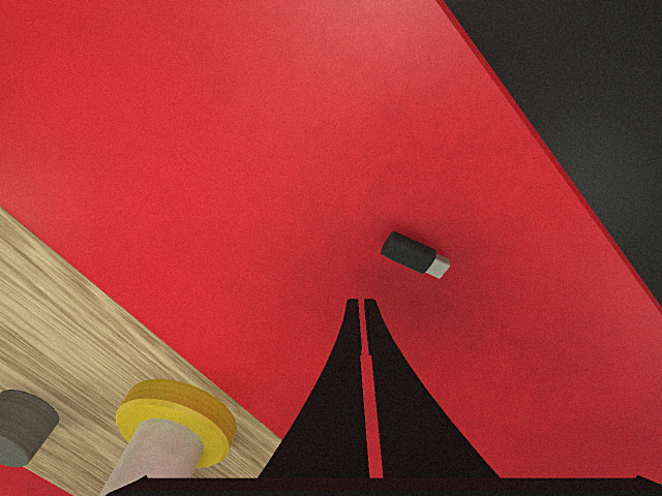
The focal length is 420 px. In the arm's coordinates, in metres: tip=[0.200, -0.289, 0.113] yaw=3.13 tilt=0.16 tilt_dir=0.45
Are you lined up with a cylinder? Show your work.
Cylinder: at (23, 426)
Going straight down, the gripper lands at: (371, 220)
Error right in the picture ~ -0.268 m
Error up in the picture ~ -0.197 m
Picture right, in the arm's axes = (cos(yaw), sin(yaw)) = (cos(3.13), sin(3.13)) = (-1.000, 0.012)
Picture up, in the arm's axes = (-sin(yaw), cos(yaw)) = (-0.012, -1.000)
Move = error right * picture right + error up * picture up = -0.268 * (-1.000, 0.012) + (-0.197) * (-0.012, -1.000) = (0.270, 0.194) m
Goal = tip + move = (0.200, -0.289) + (0.270, 0.194) = (0.470, -0.095) m
Length of the move = sqrt(0.270**2 + 0.194**2) = 0.332 m
Lined up (within 0.02 m)? 0.332 >= 0.02, so no
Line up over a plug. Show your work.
Plug: at (414, 255)
Going straight down, the gripper lands at: (371, 220)
Error right in the picture ~ 0.021 m
Error up in the picture ~ -0.013 m
Picture right, in the arm's axes = (cos(yaw), sin(yaw)) = (cos(3.13), sin(3.13)) = (-1.000, 0.012)
Picture up, in the arm's axes = (-sin(yaw), cos(yaw)) = (-0.012, -1.000)
Move = error right * picture right + error up * picture up = 0.021 * (-1.000, 0.012) + (-0.013) * (-0.012, -1.000) = (-0.021, 0.013) m
Goal = tip + move = (0.200, -0.289) + (-0.021, 0.013) = (0.179, -0.276) m
Length of the move = sqrt((-0.021)**2 + 0.013**2) = 0.025 m
Already lined up (within 0.02 m)? 0.025 >= 0.02, so no
